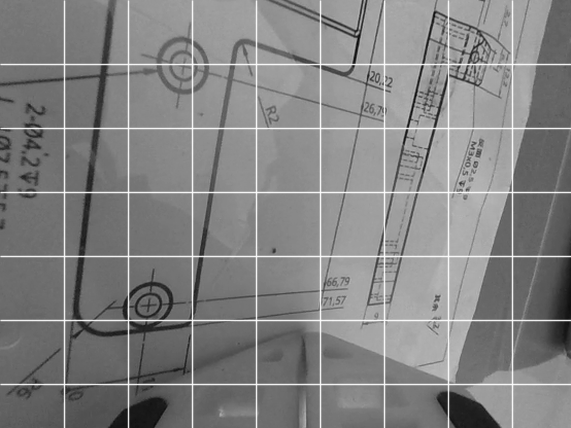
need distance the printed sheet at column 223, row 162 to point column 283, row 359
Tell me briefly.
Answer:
Around 1.5 inches, point to point.
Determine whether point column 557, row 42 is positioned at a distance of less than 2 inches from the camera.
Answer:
nope
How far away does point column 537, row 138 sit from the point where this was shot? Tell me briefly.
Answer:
It's about 5.3 inches away.
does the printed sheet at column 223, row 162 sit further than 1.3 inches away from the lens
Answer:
yep
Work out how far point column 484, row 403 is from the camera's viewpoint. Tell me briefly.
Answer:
Approximately 6.3 inches.
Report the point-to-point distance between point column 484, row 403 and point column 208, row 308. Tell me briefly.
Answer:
I get 5.4 inches.
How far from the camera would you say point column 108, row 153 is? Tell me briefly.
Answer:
I'd say 2.5 inches.
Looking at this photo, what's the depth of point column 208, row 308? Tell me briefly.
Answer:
Around 3.1 inches.
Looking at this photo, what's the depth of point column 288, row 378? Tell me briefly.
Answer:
It's about 2.8 inches away.
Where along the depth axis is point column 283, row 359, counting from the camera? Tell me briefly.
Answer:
That's 3.1 inches.
